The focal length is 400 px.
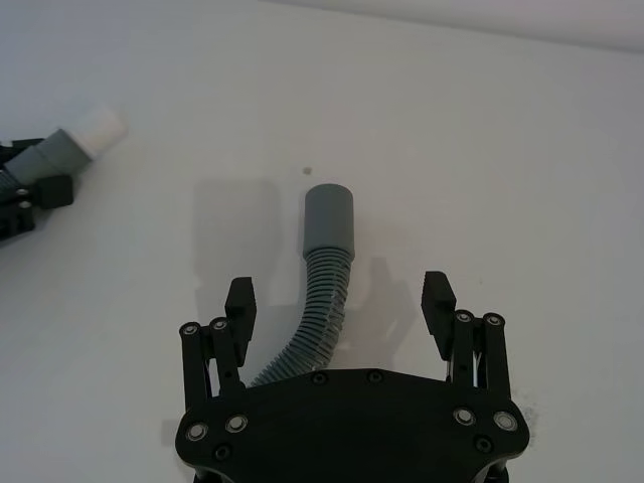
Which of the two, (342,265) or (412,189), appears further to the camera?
(412,189)

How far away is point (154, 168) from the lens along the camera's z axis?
264mm

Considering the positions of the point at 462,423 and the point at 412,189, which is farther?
the point at 412,189

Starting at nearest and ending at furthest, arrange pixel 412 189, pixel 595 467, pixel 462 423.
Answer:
pixel 462 423 → pixel 595 467 → pixel 412 189

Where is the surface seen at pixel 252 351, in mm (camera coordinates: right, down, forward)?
(-39, 60, 213)

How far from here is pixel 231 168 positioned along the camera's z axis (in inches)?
10.45

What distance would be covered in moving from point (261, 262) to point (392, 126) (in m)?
0.137

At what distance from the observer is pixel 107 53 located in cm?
31.2

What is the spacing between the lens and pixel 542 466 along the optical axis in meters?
0.187

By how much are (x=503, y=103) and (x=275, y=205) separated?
0.190 meters

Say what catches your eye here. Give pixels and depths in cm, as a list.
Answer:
- smooth round cuff [331,215]: 21.3 cm

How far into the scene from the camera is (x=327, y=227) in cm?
20.9

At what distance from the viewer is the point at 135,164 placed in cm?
26.5

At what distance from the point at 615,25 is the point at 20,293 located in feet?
1.539

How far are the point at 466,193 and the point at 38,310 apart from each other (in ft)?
0.877

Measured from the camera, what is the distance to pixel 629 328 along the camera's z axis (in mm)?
220

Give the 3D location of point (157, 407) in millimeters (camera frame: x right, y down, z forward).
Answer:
(-85, 85, 201)

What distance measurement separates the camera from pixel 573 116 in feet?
0.956
